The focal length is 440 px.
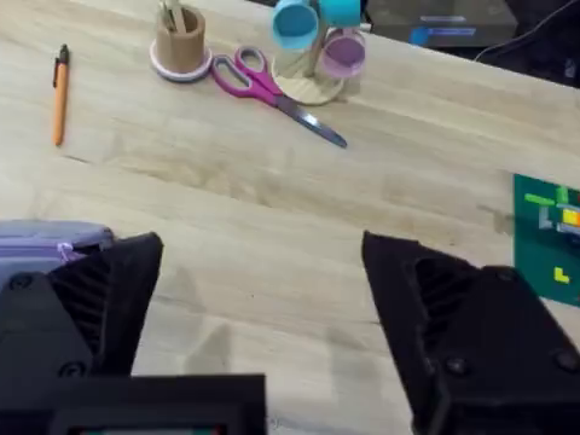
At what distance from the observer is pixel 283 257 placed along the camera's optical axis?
0.499 metres

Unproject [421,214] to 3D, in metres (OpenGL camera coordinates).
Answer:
(0.160, 0.004, -0.555)

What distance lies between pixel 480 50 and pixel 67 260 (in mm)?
1958

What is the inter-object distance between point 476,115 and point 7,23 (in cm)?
64.0

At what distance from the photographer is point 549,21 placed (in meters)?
1.914

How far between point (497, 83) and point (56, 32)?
618 millimetres

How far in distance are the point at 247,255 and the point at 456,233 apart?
25.7cm

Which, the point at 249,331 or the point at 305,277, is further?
the point at 305,277

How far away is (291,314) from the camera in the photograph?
47.8cm

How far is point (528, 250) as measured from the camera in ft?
1.843

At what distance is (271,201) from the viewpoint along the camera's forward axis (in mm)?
523

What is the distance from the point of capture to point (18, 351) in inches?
4.34

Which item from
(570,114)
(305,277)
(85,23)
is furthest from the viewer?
(570,114)

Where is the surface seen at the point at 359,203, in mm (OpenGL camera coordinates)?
(84, 17, -544)

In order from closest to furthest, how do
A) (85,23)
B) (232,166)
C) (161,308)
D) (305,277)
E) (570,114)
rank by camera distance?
(161,308) → (305,277) → (232,166) → (85,23) → (570,114)

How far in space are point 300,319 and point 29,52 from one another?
1.545 feet

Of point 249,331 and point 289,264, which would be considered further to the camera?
point 289,264

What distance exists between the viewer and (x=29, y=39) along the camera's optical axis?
21.44 inches

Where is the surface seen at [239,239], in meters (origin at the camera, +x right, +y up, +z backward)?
(-0.057, -0.025, -0.497)

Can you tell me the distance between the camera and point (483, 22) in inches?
71.66

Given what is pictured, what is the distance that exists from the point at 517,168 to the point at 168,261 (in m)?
0.468

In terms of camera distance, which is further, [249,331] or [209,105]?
[209,105]

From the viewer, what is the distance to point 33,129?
19.65 inches
